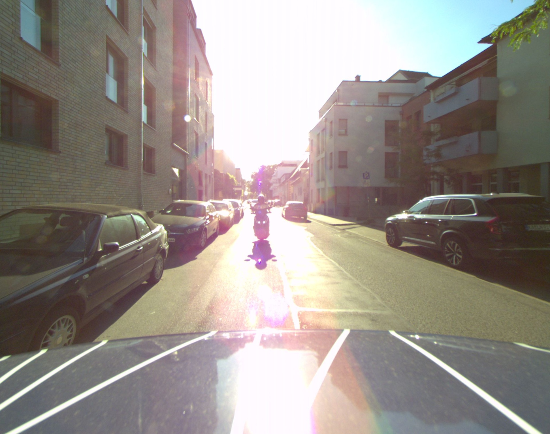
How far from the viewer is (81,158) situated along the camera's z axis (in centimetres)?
675

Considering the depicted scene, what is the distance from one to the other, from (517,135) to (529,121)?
724 mm

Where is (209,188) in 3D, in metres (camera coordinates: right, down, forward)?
(-6.51, -2.81, 24.85)

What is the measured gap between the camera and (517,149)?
508 inches

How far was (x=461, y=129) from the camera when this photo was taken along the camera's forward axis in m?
17.7

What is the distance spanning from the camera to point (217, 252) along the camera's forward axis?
8.07 m

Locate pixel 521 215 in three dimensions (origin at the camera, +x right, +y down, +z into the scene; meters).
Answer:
(5.07, -0.04, 5.66)

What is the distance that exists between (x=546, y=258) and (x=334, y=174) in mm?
18460

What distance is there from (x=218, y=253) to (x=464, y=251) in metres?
6.27

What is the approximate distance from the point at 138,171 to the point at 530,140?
17445mm

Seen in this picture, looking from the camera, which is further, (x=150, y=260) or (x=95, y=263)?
(x=150, y=260)

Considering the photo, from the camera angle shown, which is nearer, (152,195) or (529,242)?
(529,242)

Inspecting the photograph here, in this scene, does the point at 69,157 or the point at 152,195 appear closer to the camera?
the point at 69,157

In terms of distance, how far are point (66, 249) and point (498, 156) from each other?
17.9 meters

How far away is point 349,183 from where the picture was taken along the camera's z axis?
924 inches

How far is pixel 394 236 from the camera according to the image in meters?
9.14

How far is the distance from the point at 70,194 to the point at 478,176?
20.8m

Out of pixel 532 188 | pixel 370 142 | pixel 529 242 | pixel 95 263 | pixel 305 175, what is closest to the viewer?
pixel 95 263

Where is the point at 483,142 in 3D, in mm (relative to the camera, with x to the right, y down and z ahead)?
(10637, -3870, 13708)

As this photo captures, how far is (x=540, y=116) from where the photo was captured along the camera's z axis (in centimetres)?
1189

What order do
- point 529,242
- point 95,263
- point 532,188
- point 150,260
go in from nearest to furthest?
point 95,263 → point 150,260 → point 529,242 → point 532,188

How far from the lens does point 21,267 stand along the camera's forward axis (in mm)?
2507

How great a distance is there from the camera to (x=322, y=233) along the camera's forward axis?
13435mm
